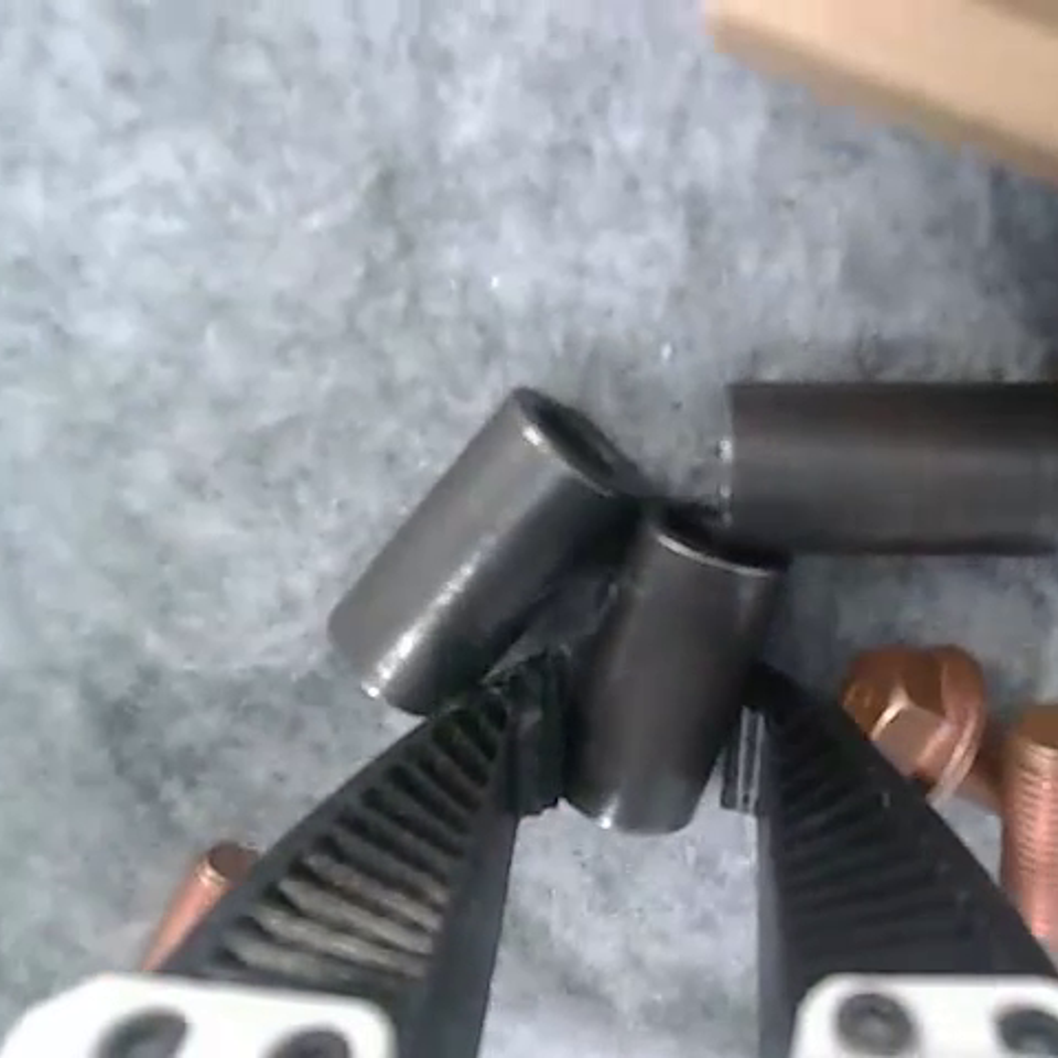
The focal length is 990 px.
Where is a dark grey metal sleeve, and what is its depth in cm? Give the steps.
Pixel: (880, 468)
Edge pixels: (905, 384), (905, 552)
Size in pixels = 552 − 384 = 168 px
Physical size ≈ 1.7 cm
Depth = focal length × physical size ÷ size in pixels = 990 × 1.7 ÷ 168 = 10.0 cm
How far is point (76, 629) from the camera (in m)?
0.12
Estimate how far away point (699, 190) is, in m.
0.10
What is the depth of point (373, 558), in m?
0.12
